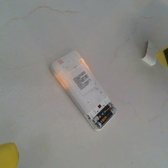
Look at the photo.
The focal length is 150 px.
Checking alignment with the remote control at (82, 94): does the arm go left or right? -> left
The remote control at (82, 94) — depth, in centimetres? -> 23.3
